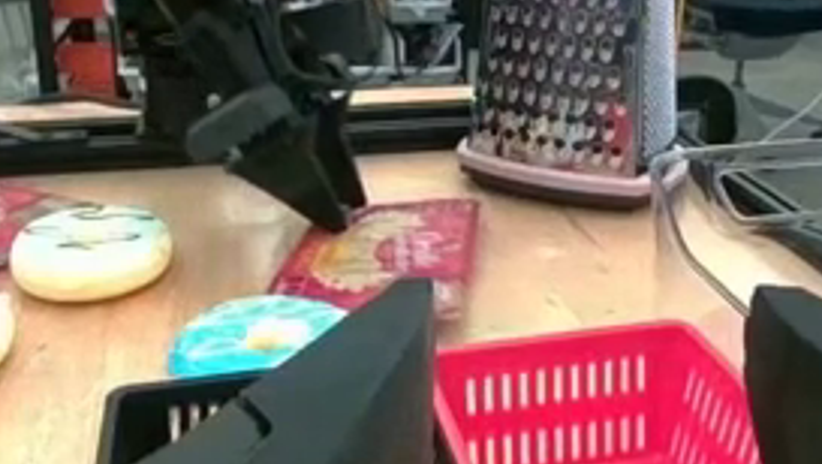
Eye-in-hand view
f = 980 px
To set a block down between the red food packet @ (404,239) and the white-iced doughnut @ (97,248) in the image, which side of the red food packet @ (404,239) should it go on, left or right?
(A) right
(B) left
B
Suppose the white-iced doughnut is centered in the frame; which way should the camera turn to center the red food packet @ (404,239) instead, left or right?
(A) right
(B) left
A
Moving the red basket @ (597,429) away from the photo's centre by pushing: which side is the pusher on, left or right?
(A) left
(B) right
A
